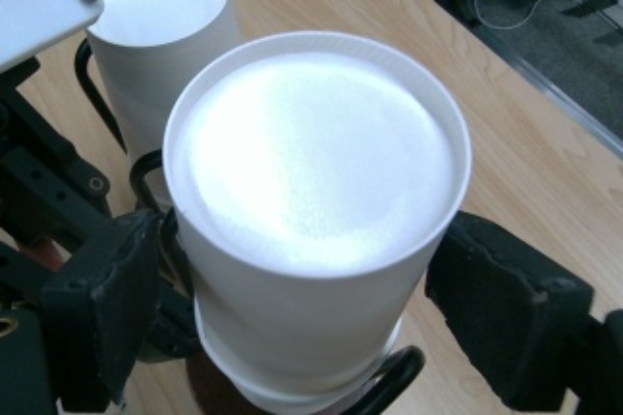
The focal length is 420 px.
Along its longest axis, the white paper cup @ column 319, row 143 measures 11 centimeters.
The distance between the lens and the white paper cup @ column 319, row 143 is 10 centimeters.
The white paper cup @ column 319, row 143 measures 6 centimeters across.
